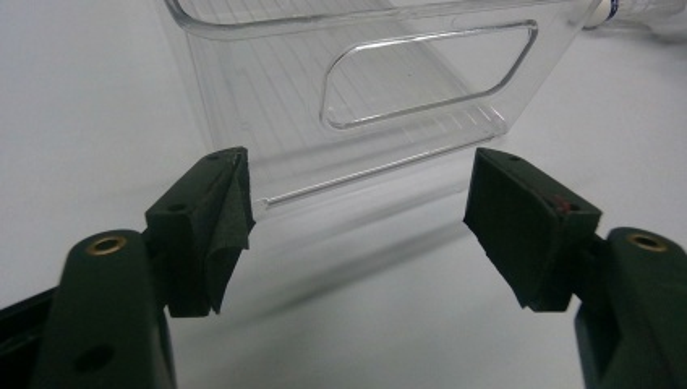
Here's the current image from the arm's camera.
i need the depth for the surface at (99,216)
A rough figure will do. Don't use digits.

thirteen centimetres

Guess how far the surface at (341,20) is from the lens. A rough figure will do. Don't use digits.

nine centimetres

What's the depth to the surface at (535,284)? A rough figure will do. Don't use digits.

eight centimetres

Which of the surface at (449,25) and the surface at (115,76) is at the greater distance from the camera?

the surface at (115,76)

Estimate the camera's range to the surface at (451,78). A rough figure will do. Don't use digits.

twenty-two centimetres

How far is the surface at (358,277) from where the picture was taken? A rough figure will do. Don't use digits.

fourteen centimetres

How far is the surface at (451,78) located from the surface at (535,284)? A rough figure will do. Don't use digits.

seventeen centimetres

